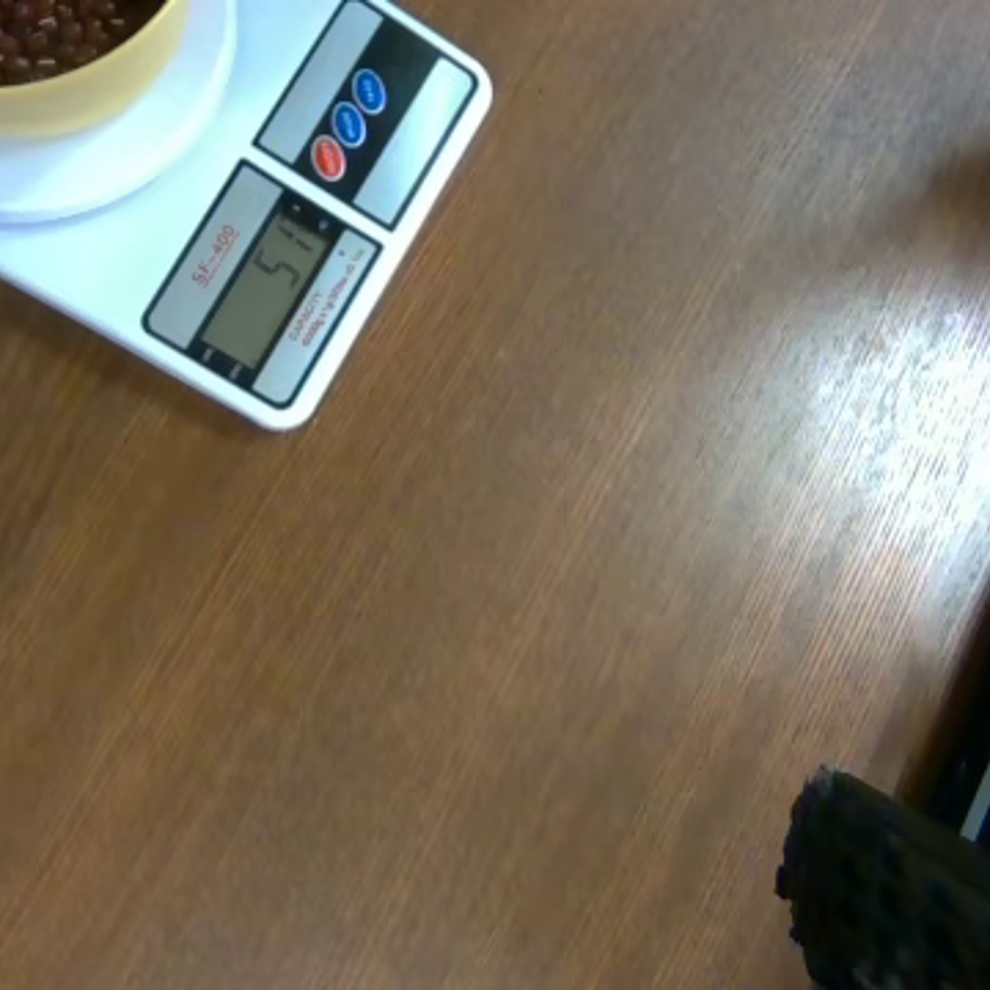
How far am I from the bowl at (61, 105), measured at the fingertips, in inches? Digits only.
Answer:
9.1
Is the gripper going to be short of the scale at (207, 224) even after moving 5 inches in the direction it points? Answer yes or no.
Answer:
yes
Sideways and up-down adjustment to point the claw at the scale, in inches? Digits only. Positive means right and down.
Answer:
(-2.4, -0.9)
